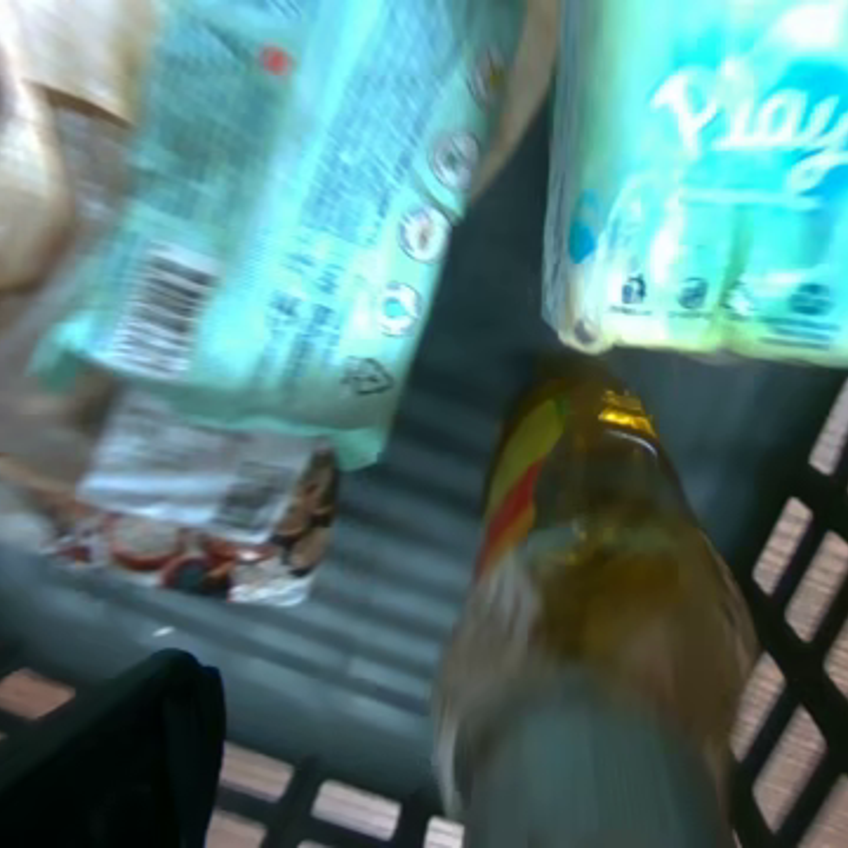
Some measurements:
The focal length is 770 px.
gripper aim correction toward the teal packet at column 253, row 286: 0.060 meters to the left; 0.026 meters up.
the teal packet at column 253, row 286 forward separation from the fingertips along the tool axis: 0.091 meters.
